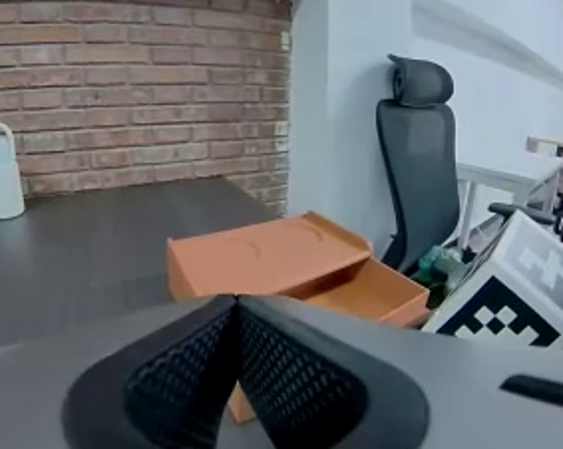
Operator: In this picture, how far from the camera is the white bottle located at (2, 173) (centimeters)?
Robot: about 52.6 centimeters
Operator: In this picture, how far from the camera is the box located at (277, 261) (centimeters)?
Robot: about 39.6 centimeters
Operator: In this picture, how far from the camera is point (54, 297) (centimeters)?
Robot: about 37.7 centimeters
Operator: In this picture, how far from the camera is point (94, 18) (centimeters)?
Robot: about 59.3 centimeters
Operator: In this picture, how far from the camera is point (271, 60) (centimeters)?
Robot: about 92.8 centimeters
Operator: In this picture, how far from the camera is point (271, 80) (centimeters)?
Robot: about 95.8 centimeters
